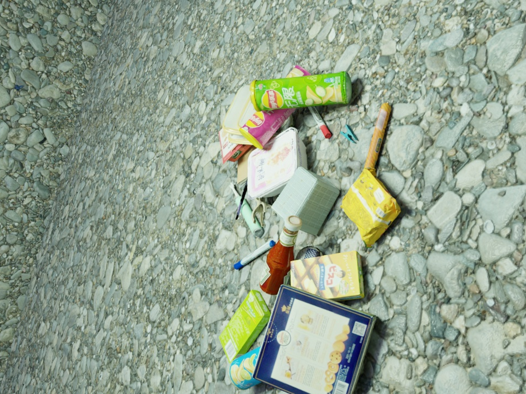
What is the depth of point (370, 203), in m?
0.935
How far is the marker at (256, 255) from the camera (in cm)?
121.2
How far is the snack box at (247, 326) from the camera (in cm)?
115.6
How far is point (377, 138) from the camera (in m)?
0.996
